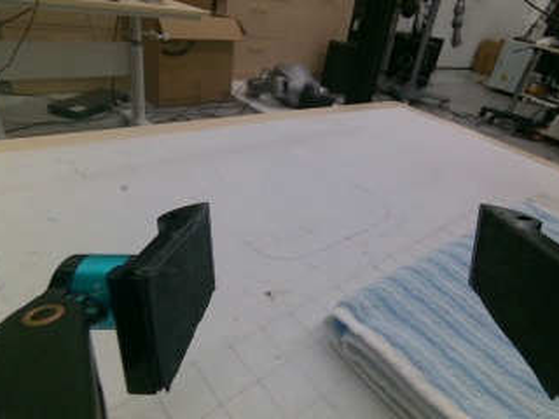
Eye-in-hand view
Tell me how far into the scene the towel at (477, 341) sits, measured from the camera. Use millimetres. ~212 millimetres
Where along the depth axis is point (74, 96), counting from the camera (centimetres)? ~214.6 centimetres
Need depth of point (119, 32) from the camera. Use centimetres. ~180.9 centimetres
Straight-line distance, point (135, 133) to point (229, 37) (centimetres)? ~203.8 centimetres
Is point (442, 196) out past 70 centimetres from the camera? No
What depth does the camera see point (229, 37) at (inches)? ~87.2 inches
